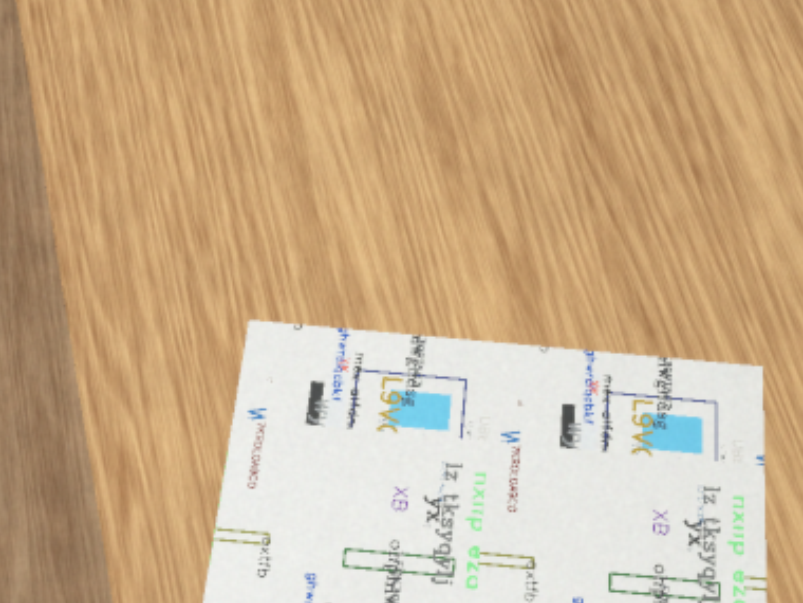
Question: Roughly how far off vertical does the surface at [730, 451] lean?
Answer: 90 deg

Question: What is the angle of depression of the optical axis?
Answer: 66 deg

